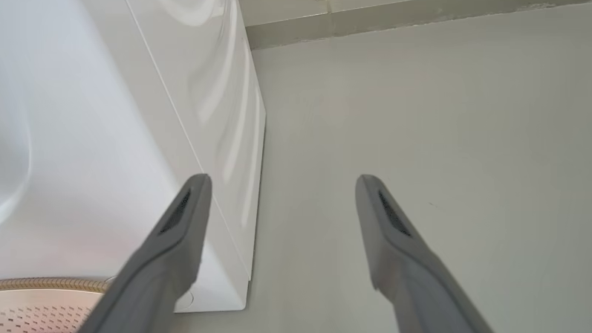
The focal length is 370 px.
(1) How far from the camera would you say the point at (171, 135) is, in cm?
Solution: About 29.2 cm from the camera.
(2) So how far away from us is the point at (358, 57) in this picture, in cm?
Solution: 87.3 cm.
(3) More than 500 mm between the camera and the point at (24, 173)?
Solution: no
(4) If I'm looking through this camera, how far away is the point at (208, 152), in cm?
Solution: About 37.8 cm.
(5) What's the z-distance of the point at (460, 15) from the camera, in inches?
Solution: That's 36.6 in.
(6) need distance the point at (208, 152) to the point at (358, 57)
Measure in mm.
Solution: About 605 mm, straight-line.
